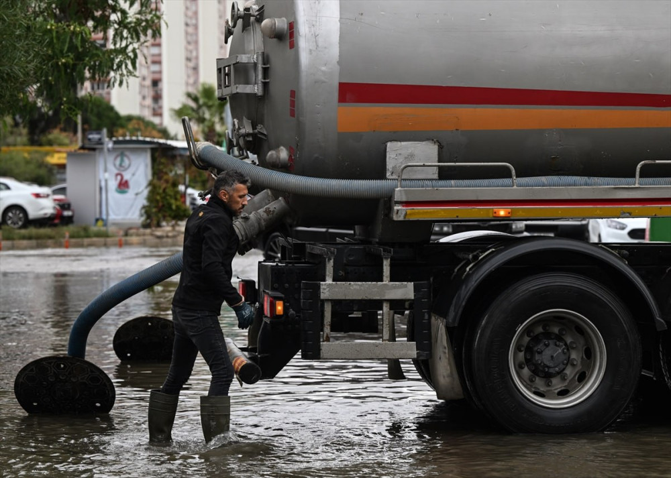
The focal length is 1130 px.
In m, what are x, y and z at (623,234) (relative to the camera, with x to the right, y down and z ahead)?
(4.66, -0.08, 18.23)

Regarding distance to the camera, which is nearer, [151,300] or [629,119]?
[629,119]

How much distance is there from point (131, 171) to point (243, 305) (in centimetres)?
2908

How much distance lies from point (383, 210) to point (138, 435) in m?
2.16

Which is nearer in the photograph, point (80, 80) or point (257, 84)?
point (257, 84)

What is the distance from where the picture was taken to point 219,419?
22.5 feet

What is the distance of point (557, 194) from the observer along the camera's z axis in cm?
709

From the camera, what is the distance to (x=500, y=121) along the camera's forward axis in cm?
730

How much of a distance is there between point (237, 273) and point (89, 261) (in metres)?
5.59

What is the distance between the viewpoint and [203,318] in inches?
271

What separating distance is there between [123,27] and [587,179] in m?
11.1

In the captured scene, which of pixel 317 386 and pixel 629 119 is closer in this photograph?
pixel 629 119

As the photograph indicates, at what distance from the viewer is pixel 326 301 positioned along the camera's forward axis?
7.15 meters

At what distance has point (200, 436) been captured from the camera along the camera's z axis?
282 inches

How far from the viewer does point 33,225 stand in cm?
3459

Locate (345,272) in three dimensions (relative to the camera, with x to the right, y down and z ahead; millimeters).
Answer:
(65, 223, 7484)

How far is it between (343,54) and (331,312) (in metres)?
1.65

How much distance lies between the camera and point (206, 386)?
9125mm

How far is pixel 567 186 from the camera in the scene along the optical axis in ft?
23.4

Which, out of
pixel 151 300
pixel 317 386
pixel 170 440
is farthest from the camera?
pixel 151 300

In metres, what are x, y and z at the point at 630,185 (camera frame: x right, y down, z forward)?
(1.89, -0.34, 7.21)

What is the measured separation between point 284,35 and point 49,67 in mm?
9487

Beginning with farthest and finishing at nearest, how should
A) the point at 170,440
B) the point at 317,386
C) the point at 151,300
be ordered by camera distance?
the point at 151,300 → the point at 317,386 → the point at 170,440
